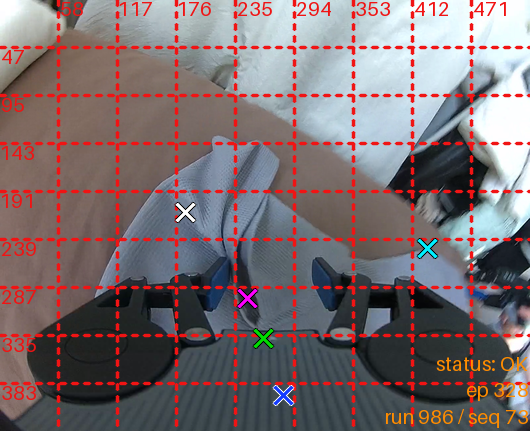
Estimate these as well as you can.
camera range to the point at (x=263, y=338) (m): 0.061
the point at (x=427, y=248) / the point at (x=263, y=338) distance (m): 0.420
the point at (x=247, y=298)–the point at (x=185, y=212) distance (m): 0.069
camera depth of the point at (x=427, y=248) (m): 0.372
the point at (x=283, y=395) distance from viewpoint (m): 0.042
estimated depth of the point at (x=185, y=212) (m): 0.160
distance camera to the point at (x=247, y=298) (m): 0.157
